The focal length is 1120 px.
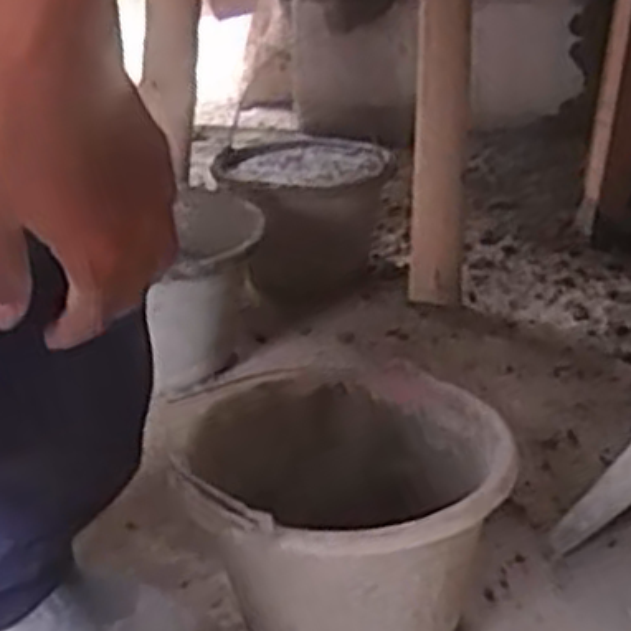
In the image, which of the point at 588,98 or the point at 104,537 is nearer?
the point at 104,537

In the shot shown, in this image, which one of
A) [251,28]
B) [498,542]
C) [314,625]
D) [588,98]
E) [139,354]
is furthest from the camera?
[251,28]

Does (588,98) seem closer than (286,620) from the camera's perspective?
No

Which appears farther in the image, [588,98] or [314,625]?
[588,98]

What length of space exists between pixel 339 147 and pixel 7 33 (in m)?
1.06

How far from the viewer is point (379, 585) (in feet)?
2.41

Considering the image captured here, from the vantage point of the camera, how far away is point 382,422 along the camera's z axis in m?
0.90

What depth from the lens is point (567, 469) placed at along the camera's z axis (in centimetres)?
105.5

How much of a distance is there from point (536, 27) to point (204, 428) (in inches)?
53.13

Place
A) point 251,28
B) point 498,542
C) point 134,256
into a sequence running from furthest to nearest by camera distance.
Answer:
point 251,28, point 498,542, point 134,256

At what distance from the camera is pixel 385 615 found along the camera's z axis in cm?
74.5

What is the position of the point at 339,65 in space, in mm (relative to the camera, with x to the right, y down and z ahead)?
(45, -477, 2158)

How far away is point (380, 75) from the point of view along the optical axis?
6.987 ft

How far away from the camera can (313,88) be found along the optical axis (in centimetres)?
218.8

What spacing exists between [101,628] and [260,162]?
804mm

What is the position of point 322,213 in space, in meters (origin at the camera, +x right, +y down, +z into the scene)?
(0.009, -0.129, 1.437)

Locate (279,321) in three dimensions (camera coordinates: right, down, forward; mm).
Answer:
(-43, 7, 1367)

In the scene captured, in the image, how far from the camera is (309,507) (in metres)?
0.89

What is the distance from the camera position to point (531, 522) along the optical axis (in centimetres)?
99.4

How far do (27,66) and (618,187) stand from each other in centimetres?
125.3

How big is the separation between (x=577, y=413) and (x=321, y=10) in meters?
1.25

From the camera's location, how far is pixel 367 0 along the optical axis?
6.890 feet

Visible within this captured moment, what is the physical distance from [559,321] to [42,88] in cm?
99.5
